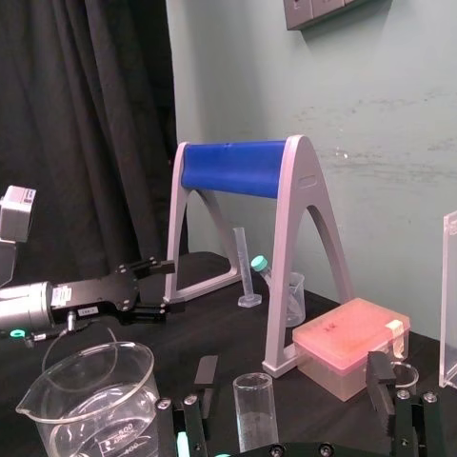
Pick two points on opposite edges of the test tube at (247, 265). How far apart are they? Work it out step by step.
True size ≈ 11.1 cm
Endpoints: (246, 242), (250, 307)
Apparent size = √((250 - 246)² + (307 - 242)²) = 65 px
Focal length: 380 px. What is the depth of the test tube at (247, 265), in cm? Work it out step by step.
Depth = focal length × true size / apparent size = 380 × 11.1 / 65 = 64.9 cm
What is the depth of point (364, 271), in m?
0.907
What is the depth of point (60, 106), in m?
1.074
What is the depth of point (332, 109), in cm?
84.9
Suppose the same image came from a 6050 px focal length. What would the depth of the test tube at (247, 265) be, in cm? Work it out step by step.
Depth = focal length × true size / apparent size = 6050 × 11.1 / 65 = 1033.2 cm
